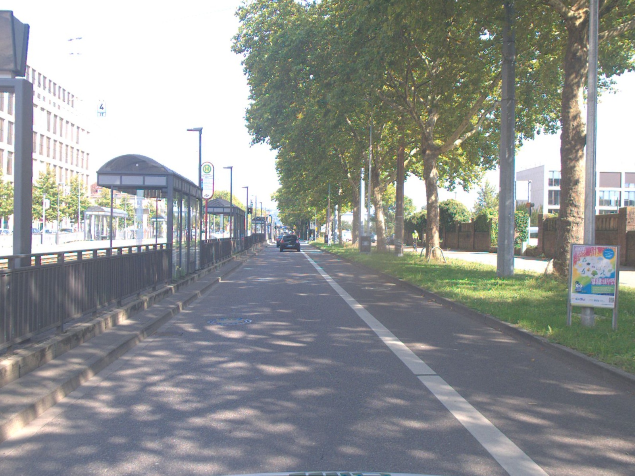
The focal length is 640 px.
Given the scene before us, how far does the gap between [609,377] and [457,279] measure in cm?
1211

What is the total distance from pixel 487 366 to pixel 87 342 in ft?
16.4

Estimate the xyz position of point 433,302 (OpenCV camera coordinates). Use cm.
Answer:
(252, 134, 1395)

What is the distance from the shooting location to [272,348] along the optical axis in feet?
28.6

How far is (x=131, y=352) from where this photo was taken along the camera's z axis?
8.48m

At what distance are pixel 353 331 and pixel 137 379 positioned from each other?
4.15 meters

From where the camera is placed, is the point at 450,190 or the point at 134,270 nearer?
the point at 134,270

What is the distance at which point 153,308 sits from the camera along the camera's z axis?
12123 millimetres

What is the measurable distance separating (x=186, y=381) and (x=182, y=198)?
34.8 feet

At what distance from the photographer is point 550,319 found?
33.8 feet

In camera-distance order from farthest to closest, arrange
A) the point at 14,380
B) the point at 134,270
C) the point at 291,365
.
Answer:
the point at 134,270 → the point at 291,365 → the point at 14,380

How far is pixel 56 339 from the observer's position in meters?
7.47

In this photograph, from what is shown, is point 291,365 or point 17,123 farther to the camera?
point 291,365

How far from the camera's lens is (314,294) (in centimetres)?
1612

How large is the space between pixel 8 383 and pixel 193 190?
13.1 m

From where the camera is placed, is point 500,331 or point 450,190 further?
point 450,190

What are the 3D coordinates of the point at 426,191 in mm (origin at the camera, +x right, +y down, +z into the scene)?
(5031, -2051, 29789)

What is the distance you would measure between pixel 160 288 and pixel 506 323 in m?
7.63

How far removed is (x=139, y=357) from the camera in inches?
321

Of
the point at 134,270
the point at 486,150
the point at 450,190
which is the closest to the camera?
the point at 134,270

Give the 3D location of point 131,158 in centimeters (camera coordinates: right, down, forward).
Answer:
(-454, -186, 1556)

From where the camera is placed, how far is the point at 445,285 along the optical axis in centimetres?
1607

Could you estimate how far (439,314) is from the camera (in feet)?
39.6
